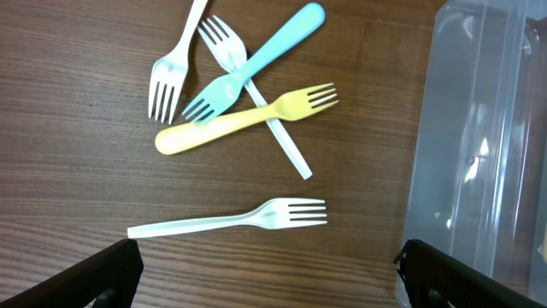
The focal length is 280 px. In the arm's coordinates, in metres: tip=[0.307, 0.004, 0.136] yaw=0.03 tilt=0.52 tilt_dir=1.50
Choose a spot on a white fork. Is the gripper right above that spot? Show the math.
White fork: at (276, 214)
Where the gripper would land: (262, 204)
Gap right in the picture: about 0.012 m
Gap up in the picture: about -0.008 m
Picture right, in the arm's axes = (cos(yaw), sin(yaw)) = (cos(0.03), sin(0.03)) = (1.000, 0.030)
Picture up, in the arm's axes = (-sin(yaw), cos(yaw)) = (-0.030, 1.000)
Move = gap right * picture right + gap up * picture up = 0.012 * (1.000, 0.030) + (-0.008) * (-0.030, 1.000) = (0.012, -0.008) m
New position = tip + move = (0.307, 0.004) + (0.012, -0.008) = (0.319, -0.004) m
Length of the move = sqrt(0.012^2 + (-0.008)^2) = 0.014 m
Lined up (within 0.02 m)? 0.014 < 0.02, so yes
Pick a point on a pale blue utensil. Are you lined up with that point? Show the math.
Pale blue utensil: at (217, 97)
Where the gripper would land: (262, 204)
Gap right in the picture: about -0.039 m
Gap up in the picture: about 0.089 m
Picture right, in the arm's axes = (cos(yaw), sin(yaw)) = (cos(0.03), sin(0.03)) = (1.000, 0.030)
Picture up, in the arm's axes = (-sin(yaw), cos(yaw)) = (-0.030, 1.000)
Move = gap right * picture right + gap up * picture up = -0.039 * (1.000, 0.030) + 0.089 * (-0.030, 1.000) = (-0.042, 0.088) m
New position = tip + move = (0.307, 0.004) + (-0.042, 0.088) = (0.265, 0.092) m
Length of the move = sqrt((-0.042)^2 + 0.088^2) = 0.098 m
Lined up (within 0.02 m)? 0.098 >= 0.02, so no
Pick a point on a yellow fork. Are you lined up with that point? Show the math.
Yellow fork: at (293, 107)
Where the gripper would land: (262, 204)
Gap right in the picture: about 0.026 m
Gap up in the picture: about 0.084 m
Picture right, in the arm's axes = (cos(yaw), sin(yaw)) = (cos(0.03), sin(0.03)) = (1.000, 0.030)
Picture up, in the arm's axes = (-sin(yaw), cos(yaw)) = (-0.030, 1.000)
Move = gap right * picture right + gap up * picture up = 0.026 * (1.000, 0.030) + 0.084 * (-0.030, 1.000) = (0.023, 0.085) m
New position = tip + move = (0.307, 0.004) + (0.023, 0.085) = (0.330, 0.089) m
Length of the move = sqrt(0.023^2 + 0.085^2) = 0.088 m
Lined up (within 0.02 m)? 0.088 >= 0.02, so no
